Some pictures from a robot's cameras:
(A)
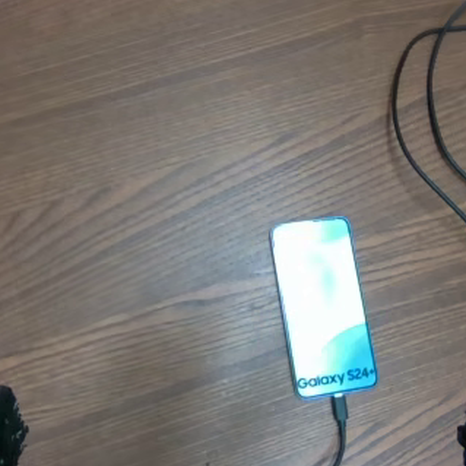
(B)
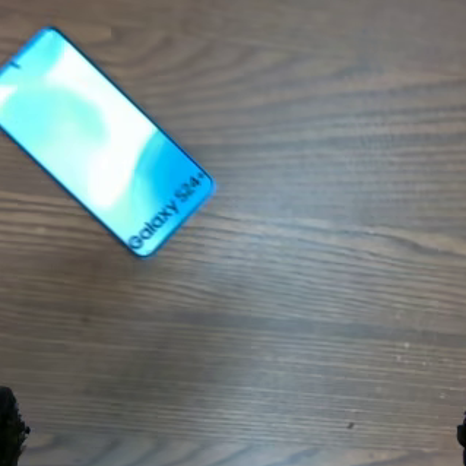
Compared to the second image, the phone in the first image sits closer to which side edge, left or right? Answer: Right.
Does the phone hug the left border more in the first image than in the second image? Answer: No.
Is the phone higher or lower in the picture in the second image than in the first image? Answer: Higher.
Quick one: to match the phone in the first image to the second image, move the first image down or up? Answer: Up.
